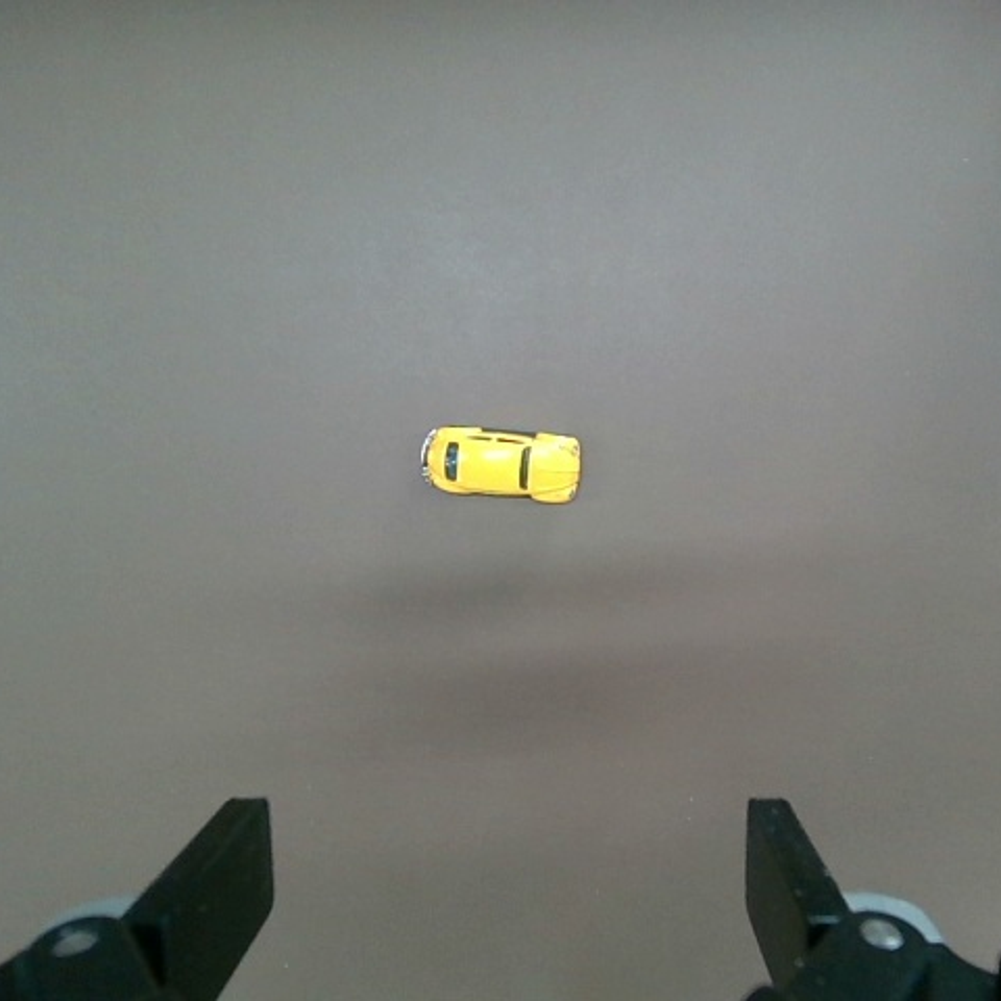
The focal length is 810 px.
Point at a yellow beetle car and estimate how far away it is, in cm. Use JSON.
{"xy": [466, 459], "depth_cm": 55.3}
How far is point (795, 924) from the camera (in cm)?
11.8
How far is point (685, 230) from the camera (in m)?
0.56
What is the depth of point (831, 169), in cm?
55.7
